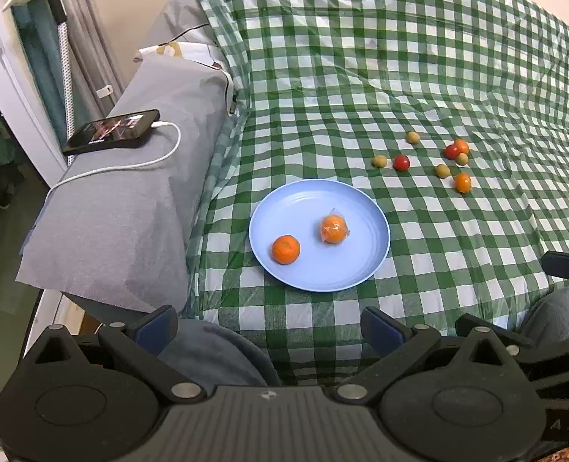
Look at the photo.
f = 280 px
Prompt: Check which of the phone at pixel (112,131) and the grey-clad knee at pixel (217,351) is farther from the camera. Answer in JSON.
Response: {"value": "phone"}

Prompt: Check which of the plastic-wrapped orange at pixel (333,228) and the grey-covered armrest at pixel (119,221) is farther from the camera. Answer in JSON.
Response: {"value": "plastic-wrapped orange"}

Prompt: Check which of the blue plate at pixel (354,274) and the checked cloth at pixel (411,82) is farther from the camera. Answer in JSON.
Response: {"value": "checked cloth"}

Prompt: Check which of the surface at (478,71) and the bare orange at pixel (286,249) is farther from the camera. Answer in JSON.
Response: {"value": "surface at (478,71)"}

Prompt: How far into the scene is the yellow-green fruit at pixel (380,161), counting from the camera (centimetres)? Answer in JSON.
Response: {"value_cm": 50.0}

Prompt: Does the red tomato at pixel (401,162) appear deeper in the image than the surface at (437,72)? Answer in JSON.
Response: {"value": false}

